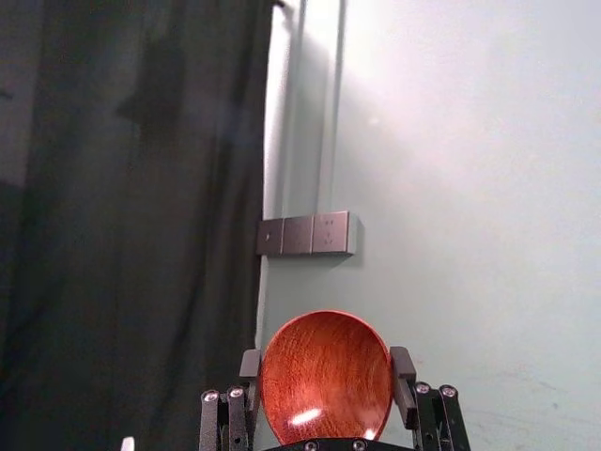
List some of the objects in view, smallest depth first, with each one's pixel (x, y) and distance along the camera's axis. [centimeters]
- wall power outlet: [334, 233], 78.0 cm
- black curtain: [135, 279], 78.7 cm

